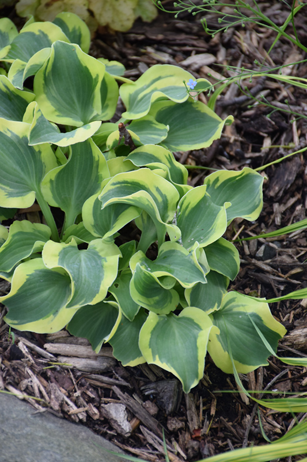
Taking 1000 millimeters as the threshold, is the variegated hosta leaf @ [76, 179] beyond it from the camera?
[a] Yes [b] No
b
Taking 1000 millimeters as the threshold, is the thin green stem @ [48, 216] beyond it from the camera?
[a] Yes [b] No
b
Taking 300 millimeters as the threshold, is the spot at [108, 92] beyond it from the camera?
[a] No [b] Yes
b
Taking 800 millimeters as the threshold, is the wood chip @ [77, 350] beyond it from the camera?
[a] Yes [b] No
b
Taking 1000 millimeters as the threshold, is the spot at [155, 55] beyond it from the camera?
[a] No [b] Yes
a
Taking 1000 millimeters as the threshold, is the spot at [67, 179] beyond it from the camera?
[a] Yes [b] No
b
